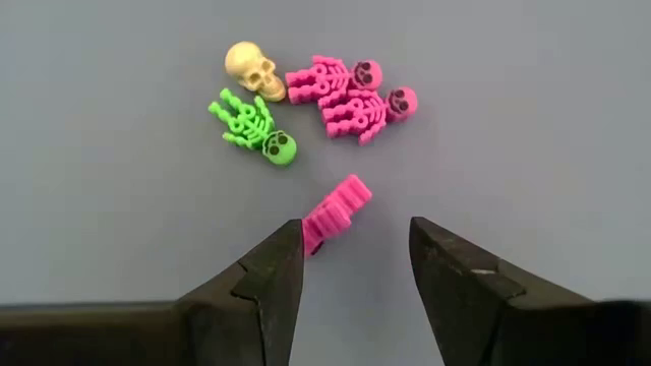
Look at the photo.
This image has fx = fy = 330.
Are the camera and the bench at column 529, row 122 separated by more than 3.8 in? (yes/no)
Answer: yes
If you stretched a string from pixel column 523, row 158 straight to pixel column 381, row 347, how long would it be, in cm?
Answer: roughly 9 cm
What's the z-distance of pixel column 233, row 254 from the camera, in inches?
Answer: roughly 5 in
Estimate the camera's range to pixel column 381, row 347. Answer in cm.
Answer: roughly 12 cm
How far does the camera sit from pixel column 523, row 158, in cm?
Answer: roughly 13 cm
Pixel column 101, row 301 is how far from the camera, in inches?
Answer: roughly 5 in
